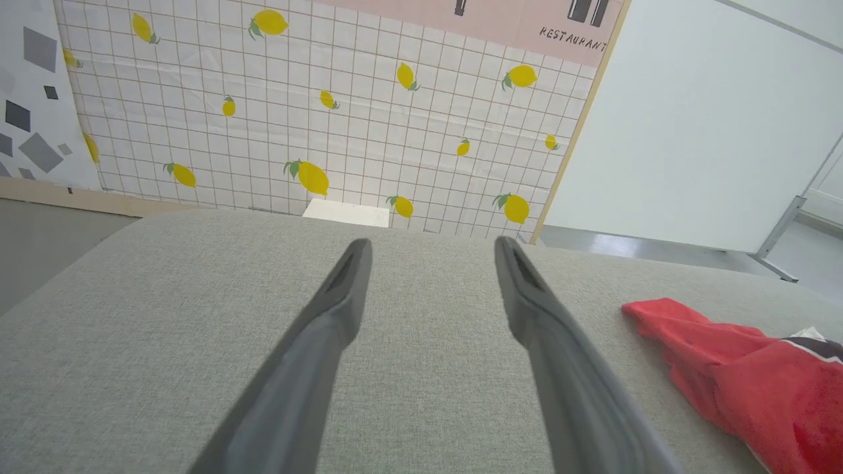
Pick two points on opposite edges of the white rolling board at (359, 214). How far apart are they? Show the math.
Real size ~ 22.3 cm
Opposite edges: (307, 207), (389, 218)
Size in the image = sqrt((389 - 307)**2 + (218 - 207)**2) = 83 px
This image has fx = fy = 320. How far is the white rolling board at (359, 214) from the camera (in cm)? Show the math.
Depth = focal length * real size / size in the image = 320 * 22.3 / 83 = 86.0 cm
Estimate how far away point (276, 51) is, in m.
0.735
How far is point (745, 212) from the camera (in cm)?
125.3
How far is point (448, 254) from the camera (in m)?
0.383
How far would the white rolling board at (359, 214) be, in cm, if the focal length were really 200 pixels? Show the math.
Depth = focal length * real size / size in the image = 200 * 22.3 / 83 = 53.7 cm
